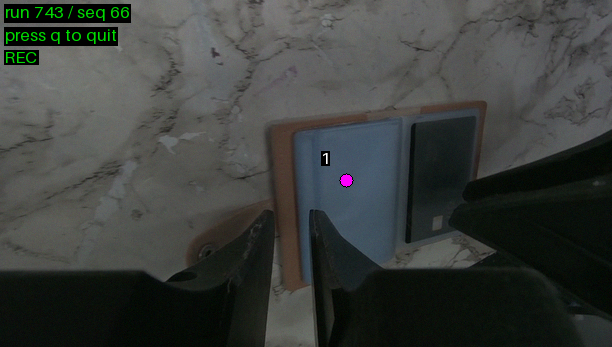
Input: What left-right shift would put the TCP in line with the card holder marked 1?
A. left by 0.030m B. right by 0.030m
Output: B. right by 0.030m
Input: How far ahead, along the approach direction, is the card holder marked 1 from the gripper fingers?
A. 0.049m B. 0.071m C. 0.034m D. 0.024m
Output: C. 0.034m
